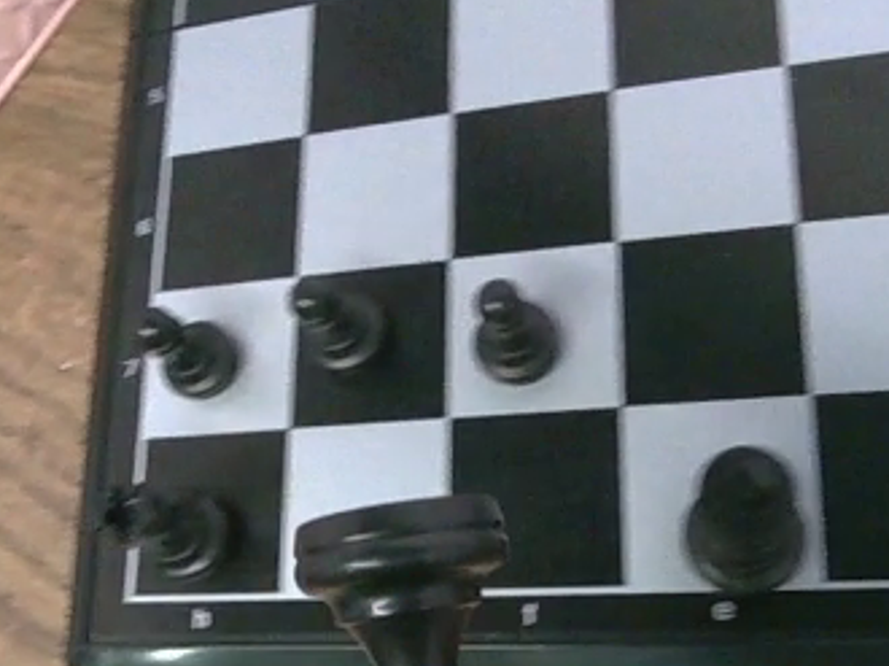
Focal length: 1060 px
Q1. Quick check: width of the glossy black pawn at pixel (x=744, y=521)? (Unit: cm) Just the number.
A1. 1.8

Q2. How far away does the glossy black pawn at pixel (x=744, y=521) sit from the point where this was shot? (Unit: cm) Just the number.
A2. 15.7

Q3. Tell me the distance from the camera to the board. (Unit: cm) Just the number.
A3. 18.4

